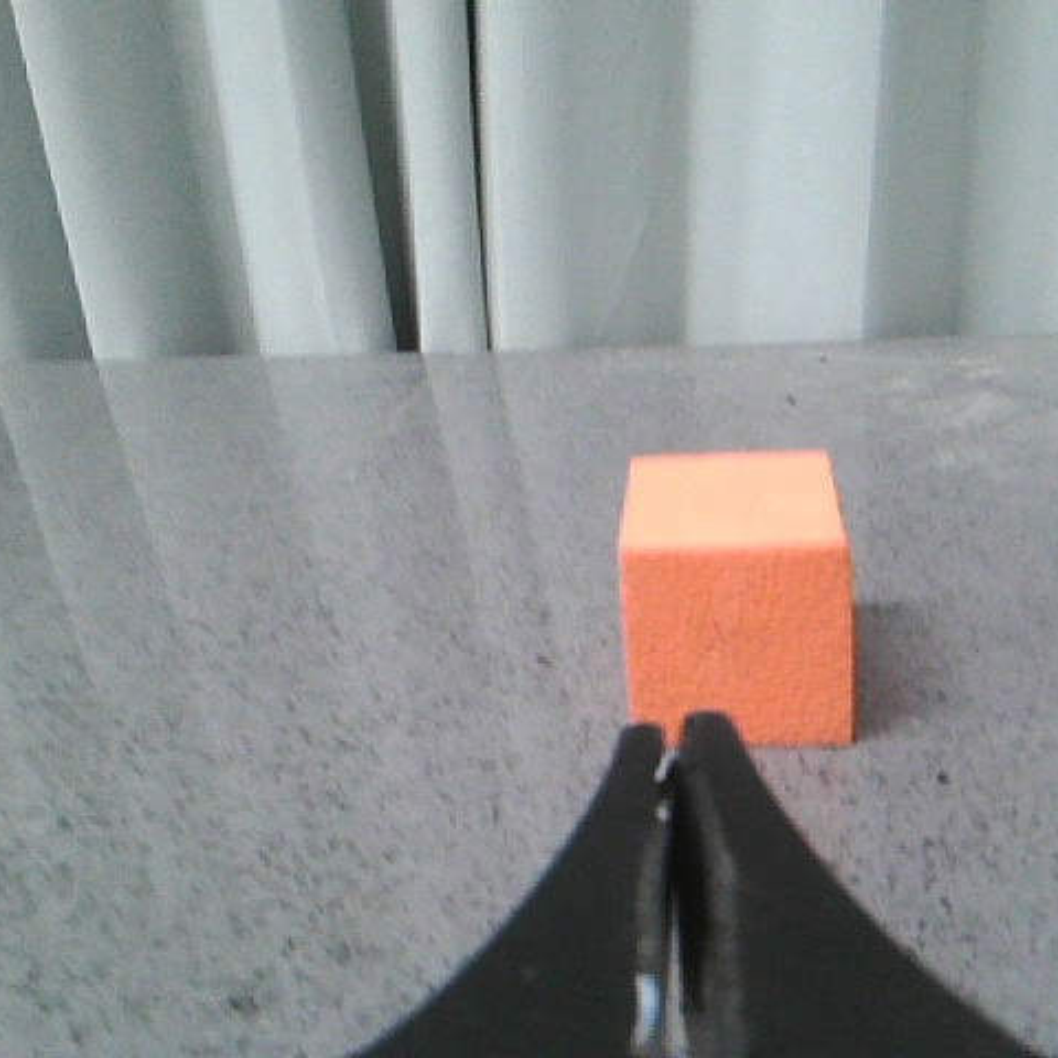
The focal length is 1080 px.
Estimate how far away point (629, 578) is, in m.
0.272
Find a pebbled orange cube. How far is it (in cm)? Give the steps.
Position in the image: (735, 545)
Opposite edges: (622, 598), (851, 598)
Span in the image = 851 - 622 = 229 px
Physical span ≈ 5.8 cm
Depth = focal length · physical span / span in the image = 1080 · 5.8 / 229 = 27.4 cm
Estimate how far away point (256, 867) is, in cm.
25.8
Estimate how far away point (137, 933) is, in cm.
24.1
